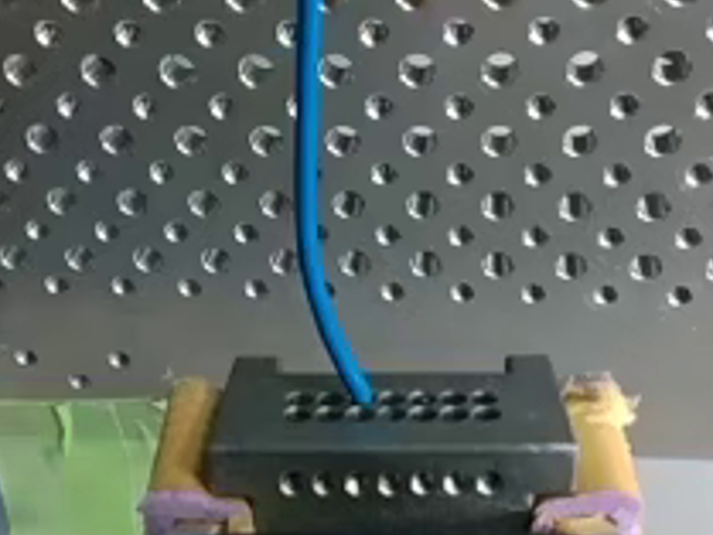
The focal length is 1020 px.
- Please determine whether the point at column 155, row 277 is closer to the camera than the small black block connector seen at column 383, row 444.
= No
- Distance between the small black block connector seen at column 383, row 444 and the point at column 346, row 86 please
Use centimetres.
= 16.1
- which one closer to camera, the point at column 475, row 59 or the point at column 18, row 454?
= point at column 475, row 59
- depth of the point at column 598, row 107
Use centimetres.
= 24.8
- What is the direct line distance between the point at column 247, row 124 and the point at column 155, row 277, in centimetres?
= 6.2
